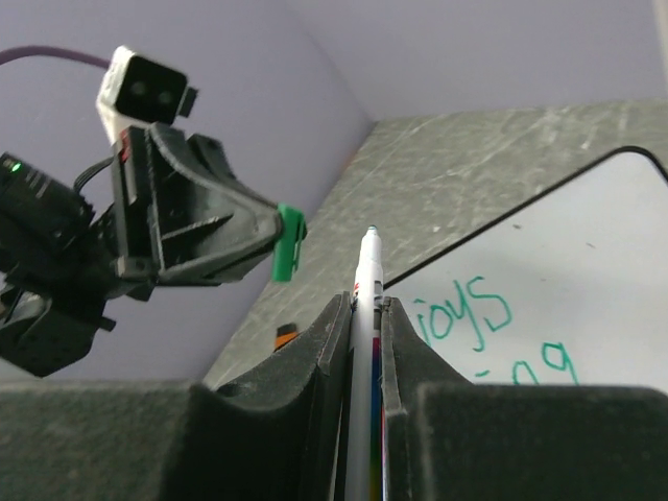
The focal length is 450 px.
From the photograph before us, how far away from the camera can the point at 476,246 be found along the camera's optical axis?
1.322 feet

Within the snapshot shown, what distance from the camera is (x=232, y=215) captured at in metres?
0.26

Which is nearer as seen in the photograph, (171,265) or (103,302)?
(171,265)

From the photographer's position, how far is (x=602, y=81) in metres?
0.63

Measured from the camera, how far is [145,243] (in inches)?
11.24

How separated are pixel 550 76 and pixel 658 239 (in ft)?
1.45

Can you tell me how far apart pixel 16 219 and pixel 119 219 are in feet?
0.25

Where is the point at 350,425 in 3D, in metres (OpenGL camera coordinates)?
(0.004, -0.039, -0.101)

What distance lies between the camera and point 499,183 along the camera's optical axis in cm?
68.9

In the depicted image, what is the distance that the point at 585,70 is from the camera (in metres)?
0.63

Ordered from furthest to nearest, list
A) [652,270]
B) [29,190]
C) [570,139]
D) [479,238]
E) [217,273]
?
[570,139]
[479,238]
[652,270]
[29,190]
[217,273]

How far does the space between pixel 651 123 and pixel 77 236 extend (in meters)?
0.68

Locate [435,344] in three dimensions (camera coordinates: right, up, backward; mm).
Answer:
(95, -88, -413)

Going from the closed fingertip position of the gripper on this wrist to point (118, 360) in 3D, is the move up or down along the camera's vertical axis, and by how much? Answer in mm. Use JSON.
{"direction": "down", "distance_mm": 170}

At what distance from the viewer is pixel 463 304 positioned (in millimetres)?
404

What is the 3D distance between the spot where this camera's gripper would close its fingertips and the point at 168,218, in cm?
17.7

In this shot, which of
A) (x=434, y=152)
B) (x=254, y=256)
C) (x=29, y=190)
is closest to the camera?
(x=254, y=256)

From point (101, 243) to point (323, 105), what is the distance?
74.5 centimetres

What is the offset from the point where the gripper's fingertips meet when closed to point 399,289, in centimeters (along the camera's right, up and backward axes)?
(5.3, -2.0, -28.5)

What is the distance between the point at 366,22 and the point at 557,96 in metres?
0.37

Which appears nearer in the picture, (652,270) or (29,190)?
(29,190)

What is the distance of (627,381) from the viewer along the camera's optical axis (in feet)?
1.10

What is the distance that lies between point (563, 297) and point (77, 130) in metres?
0.72

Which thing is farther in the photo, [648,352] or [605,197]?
[605,197]

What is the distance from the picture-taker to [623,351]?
34.0 cm

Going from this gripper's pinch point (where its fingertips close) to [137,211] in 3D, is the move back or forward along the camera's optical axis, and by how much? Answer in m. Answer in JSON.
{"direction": "forward", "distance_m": 0.138}

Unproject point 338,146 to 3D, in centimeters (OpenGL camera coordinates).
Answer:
(1.3, 23.5, -103.0)
